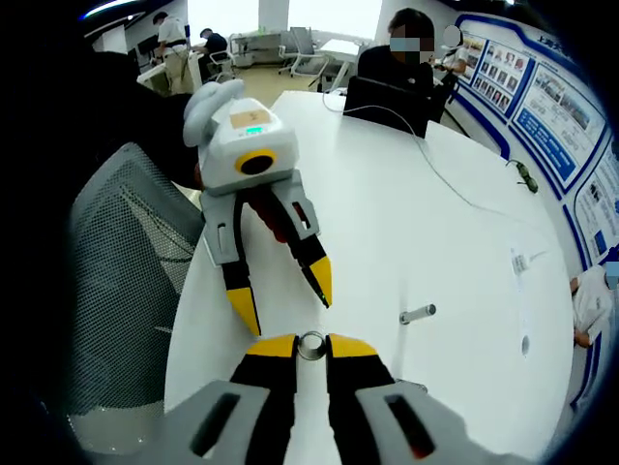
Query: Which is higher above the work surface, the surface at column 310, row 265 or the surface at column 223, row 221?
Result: the surface at column 223, row 221
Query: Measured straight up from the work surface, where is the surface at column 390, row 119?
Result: 18 mm
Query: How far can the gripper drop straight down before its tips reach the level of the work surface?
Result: 89 mm
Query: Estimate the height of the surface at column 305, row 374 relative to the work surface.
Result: 0 mm
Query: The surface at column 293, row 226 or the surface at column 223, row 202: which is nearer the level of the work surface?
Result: the surface at column 293, row 226
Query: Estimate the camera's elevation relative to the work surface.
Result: 228 mm
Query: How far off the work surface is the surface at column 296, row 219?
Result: 82 mm
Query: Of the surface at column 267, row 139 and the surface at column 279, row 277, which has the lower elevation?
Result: the surface at column 279, row 277
